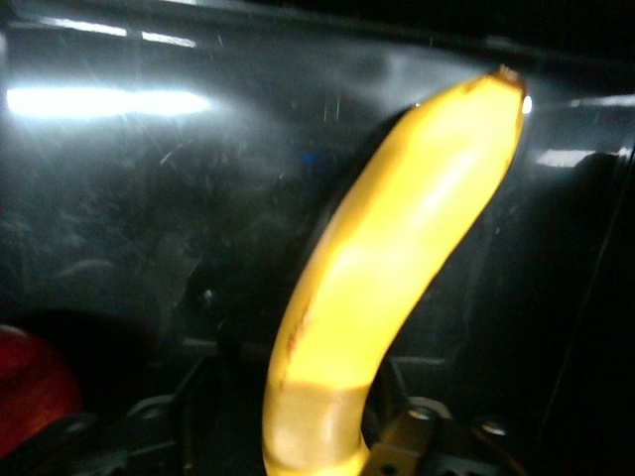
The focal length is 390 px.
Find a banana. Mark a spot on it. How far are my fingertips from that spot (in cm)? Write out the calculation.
Where the fingertips would meet: at (296, 387), depth: about 16.4 cm
Banana: at (381, 289), depth: about 11.1 cm
Ahead = object depth - fingertip depth = 11.1 - 16.4 = -5.3 cm
Right of the fingertips: about 2.8 cm
Down from the fingertips: about -4.9 cm
Distance = sqrt(ahead^2 + right^2 + down^2) = sqrt((-5.3)^2 + 2.8^2 + (-4.9)^2) = 7.7 cm
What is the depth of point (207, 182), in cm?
14.3
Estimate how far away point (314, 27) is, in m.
0.13
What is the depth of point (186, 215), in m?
0.15
